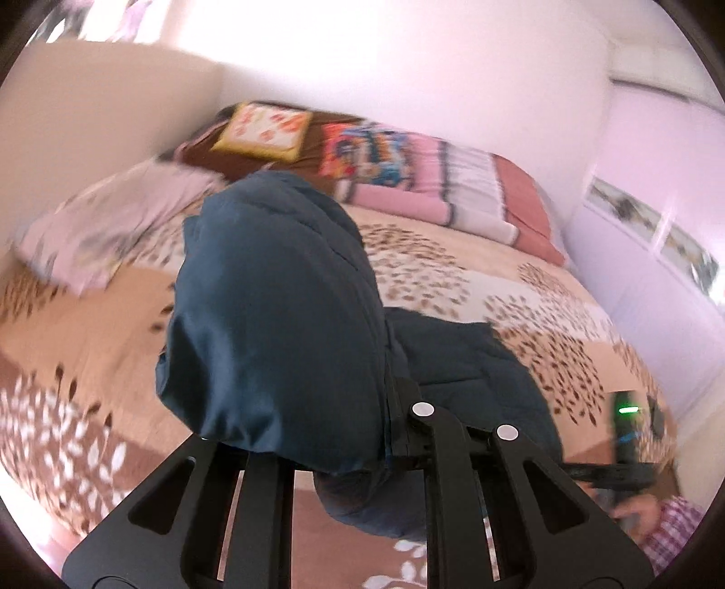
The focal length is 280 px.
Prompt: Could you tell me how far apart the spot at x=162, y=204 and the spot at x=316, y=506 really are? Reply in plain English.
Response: approx 0.752m

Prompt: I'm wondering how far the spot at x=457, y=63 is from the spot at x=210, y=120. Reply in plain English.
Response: 1.421m

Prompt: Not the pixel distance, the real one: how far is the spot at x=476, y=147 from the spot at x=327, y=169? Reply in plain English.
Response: Looks like 0.984m.

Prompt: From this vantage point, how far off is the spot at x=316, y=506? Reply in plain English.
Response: Estimated at 0.227m.

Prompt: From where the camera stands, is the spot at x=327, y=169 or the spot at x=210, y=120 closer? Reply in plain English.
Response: The spot at x=327, y=169 is closer to the camera.

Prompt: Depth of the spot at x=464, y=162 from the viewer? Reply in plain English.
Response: About 1.226m.

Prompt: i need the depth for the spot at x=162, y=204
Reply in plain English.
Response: Its depth is about 0.579m.

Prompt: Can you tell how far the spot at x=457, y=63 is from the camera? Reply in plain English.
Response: Its depth is about 1.100m.

